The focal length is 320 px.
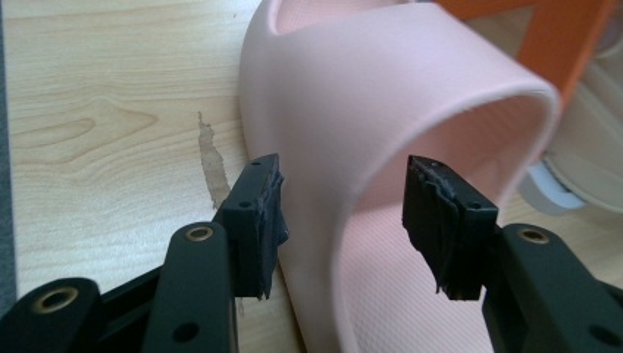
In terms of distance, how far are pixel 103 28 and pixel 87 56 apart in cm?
1.9

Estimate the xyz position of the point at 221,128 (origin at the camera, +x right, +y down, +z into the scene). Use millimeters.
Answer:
(-44, -23, 153)

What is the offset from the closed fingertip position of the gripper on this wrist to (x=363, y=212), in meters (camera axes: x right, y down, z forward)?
(0.015, 0.015, 0.042)

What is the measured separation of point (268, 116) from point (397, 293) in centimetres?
9.2

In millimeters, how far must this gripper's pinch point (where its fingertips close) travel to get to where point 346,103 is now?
27

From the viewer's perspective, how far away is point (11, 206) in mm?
121

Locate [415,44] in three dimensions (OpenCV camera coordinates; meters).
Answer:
(0.035, -0.045, 0.109)

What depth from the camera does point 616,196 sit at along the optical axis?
16.8 cm

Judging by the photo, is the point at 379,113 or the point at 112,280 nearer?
the point at 379,113

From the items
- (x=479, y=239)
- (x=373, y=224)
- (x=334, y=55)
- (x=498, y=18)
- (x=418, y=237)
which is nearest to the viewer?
(x=479, y=239)

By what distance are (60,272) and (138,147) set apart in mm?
56

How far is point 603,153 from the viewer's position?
163 mm

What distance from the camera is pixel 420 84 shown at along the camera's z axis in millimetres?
97

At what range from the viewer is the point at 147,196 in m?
0.133

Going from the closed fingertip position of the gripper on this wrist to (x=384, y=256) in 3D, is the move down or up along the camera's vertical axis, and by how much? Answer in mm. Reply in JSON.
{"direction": "down", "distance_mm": 35}

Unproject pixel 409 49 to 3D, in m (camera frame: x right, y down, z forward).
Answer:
(0.033, -0.043, 0.108)

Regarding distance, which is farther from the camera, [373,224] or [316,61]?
[373,224]

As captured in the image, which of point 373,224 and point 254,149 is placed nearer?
point 254,149

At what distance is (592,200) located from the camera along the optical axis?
17.7 centimetres

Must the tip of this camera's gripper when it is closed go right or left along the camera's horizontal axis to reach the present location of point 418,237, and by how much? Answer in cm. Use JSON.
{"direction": "right", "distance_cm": 2.2}

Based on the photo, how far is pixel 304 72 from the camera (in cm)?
11.5

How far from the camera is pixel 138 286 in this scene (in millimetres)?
66

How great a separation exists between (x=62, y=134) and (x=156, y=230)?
58mm

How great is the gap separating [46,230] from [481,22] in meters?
0.250

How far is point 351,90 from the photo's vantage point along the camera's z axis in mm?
105

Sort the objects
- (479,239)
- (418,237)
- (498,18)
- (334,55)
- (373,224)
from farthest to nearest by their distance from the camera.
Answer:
(498,18) → (373,224) → (334,55) → (418,237) → (479,239)

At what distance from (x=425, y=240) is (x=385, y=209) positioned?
6.9 centimetres
